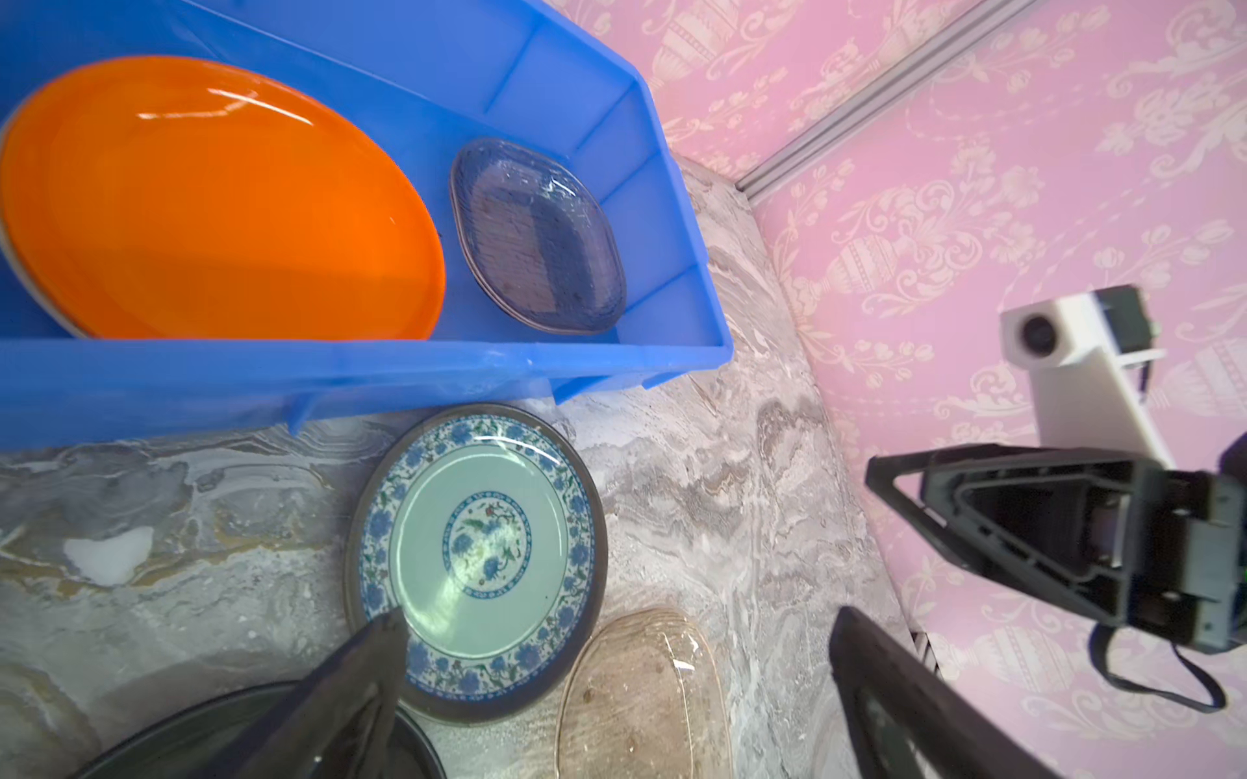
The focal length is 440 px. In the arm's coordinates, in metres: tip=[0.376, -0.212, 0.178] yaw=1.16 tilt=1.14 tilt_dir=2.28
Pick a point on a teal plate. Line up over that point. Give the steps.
Teal plate: pixel (478, 531)
Where the gripper would land: (376, 632)
Gap right in the image: about 0.041 m
Gap up in the image: about 0.047 m
Image right, in the arm's axes = (cos(yaw), sin(yaw)) = (cos(1.16), sin(1.16)) = (0.399, 0.917)
Image up, in the arm's axes = (-sin(yaw), cos(yaw)) = (-0.917, 0.399)
Move = gap right * image right + gap up * image up = 0.041 * (0.399, 0.917) + 0.047 * (-0.917, 0.399) = (-0.027, 0.056) m
Goal = tip + move = (0.376, -0.212) + (-0.027, 0.056) = (0.349, -0.156) m
Length of the move = sqrt((-0.027)^2 + 0.056^2) = 0.062 m
Lined up before the move (within 0.02 m)? 0.062 >= 0.02, so no
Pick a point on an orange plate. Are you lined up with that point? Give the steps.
Orange plate: pixel (205, 209)
Where the gripper would land: (376, 632)
Gap right in the image: about -0.114 m
Gap up in the image: about 0.154 m
Image right, in the arm's axes = (cos(yaw), sin(yaw)) = (cos(1.16), sin(1.16)) = (0.399, 0.917)
Image up, in the arm's axes = (-sin(yaw), cos(yaw)) = (-0.917, 0.399)
Move = gap right * image right + gap up * image up = -0.114 * (0.399, 0.917) + 0.154 * (-0.917, 0.399) = (-0.187, -0.043) m
Goal = tip + move = (0.376, -0.212) + (-0.187, -0.043) = (0.189, -0.255) m
Length of the move = sqrt((-0.187)^2 + (-0.043)^2) = 0.192 m
Lined up (within 0.02 m)? 0.192 >= 0.02, so no
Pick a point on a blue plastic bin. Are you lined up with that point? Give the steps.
Blue plastic bin: pixel (439, 74)
Where the gripper would land: (376, 632)
Gap right in the image: about -0.046 m (measured parallel to the ground, though from here the point appears right of the landing spot)
Gap up in the image: about 0.319 m
Image right, in the arm's axes = (cos(yaw), sin(yaw)) = (cos(1.16), sin(1.16)) = (0.399, 0.917)
Image up, in the arm's axes = (-sin(yaw), cos(yaw)) = (-0.917, 0.399)
Move = gap right * image right + gap up * image up = -0.046 * (0.399, 0.917) + 0.319 * (-0.917, 0.399) = (-0.311, 0.085) m
Goal = tip + move = (0.376, -0.212) + (-0.311, 0.085) = (0.065, -0.127) m
Length of the move = sqrt((-0.311)^2 + 0.085^2) = 0.322 m
Lined up (within 0.02 m)? 0.322 >= 0.02, so no
